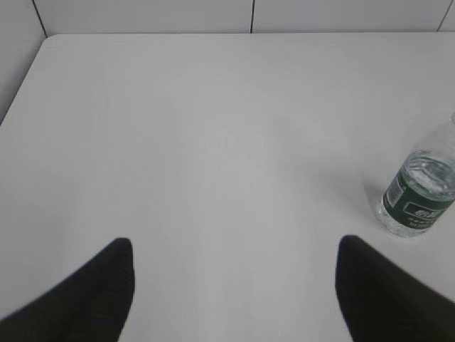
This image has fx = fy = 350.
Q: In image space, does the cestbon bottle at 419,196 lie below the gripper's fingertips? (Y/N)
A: N.
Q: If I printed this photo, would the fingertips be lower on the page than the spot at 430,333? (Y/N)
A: N.
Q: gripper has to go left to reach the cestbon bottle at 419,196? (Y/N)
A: N.
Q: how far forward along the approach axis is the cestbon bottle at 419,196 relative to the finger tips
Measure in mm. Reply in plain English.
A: 217 mm from the fingertips.
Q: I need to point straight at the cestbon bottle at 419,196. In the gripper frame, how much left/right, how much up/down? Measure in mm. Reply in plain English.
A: Move 187 mm to the right and 85 mm down.
